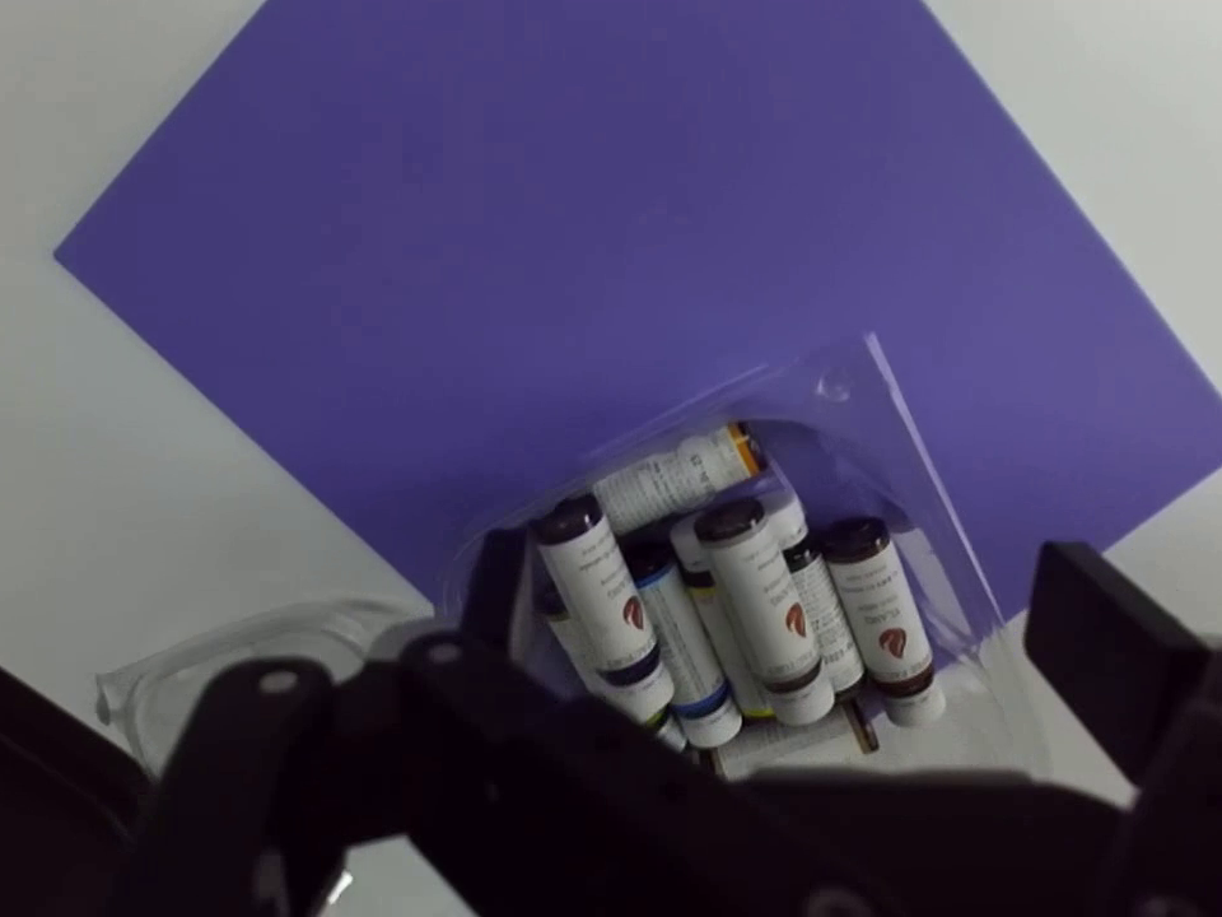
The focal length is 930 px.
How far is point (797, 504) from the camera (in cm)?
31.4
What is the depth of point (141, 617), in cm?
35.6
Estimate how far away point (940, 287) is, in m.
0.31
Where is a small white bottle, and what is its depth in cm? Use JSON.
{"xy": [733, 526], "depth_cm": 28.6}
